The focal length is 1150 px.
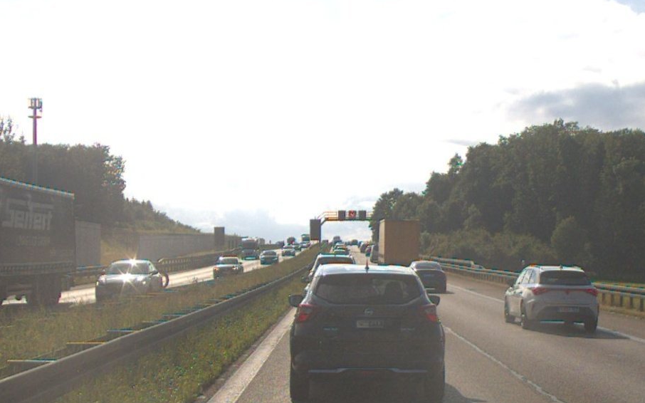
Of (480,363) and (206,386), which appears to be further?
(480,363)

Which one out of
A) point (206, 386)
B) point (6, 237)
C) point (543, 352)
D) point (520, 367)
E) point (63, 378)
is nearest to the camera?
point (63, 378)

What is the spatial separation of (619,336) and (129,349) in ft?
48.9

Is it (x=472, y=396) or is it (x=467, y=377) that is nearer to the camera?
(x=472, y=396)

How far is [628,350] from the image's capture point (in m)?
20.3

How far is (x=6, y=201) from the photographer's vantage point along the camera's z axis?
1417 inches

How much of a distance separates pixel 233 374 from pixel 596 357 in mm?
6531

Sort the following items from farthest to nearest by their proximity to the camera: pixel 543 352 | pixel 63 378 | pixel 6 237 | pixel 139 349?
pixel 6 237
pixel 543 352
pixel 139 349
pixel 63 378

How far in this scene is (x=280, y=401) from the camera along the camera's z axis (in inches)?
499

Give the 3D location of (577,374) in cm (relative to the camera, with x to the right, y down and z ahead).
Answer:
(354, 230, 1576)

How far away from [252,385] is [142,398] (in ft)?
12.5

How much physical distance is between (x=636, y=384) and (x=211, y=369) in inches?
216

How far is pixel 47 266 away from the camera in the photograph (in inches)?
1601

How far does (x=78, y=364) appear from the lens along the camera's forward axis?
9.52 metres

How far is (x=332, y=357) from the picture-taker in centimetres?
1213

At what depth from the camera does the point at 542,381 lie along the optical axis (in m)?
14.8

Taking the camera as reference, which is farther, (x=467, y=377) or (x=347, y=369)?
(x=467, y=377)

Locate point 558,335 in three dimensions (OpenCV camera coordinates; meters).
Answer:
(5.11, 2.76, 24.61)

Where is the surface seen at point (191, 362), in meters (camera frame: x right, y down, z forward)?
(-1.51, 1.77, 13.29)

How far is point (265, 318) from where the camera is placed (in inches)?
1048

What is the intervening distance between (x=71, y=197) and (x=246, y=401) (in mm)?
33616

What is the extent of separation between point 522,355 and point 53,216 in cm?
2654

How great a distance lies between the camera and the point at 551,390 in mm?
13875
